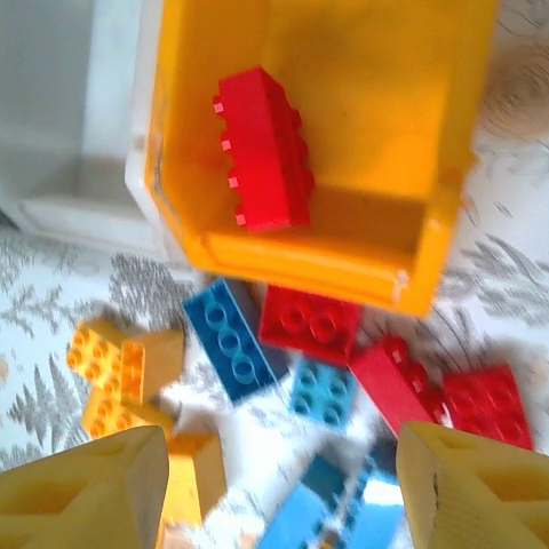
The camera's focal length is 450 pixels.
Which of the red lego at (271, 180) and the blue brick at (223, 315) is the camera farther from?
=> The blue brick lies farther out.
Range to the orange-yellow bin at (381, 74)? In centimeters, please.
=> Looks like 22.0 centimeters.
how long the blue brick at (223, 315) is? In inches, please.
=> Roughly 2.4 inches at its longest.
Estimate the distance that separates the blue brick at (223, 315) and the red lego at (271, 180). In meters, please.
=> 0.096 meters or so.
